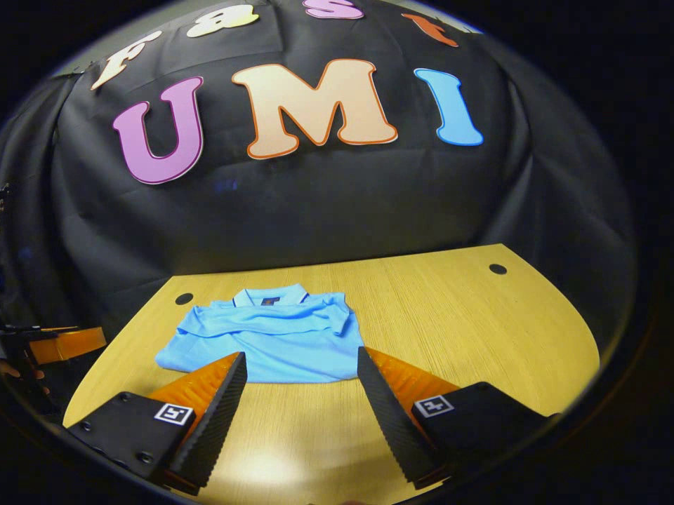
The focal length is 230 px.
Estimate the distance that separates the spot at pixel (263, 302) and the spot at pixel (198, 203).
A. 502 mm
B. 200 mm
C. 317 mm
Answer: C
Estimate the distance that separates the spot at pixel (199, 224) and the spot at pixel (194, 170).
A. 312 mm
B. 616 mm
C. 1213 mm
D. 159 mm
Answer: D
Estimate the distance that separates the spot at pixel (367, 245) and the spot at pixel (134, 228).
A. 663 mm
B. 1451 mm
C. 3177 mm
Answer: A
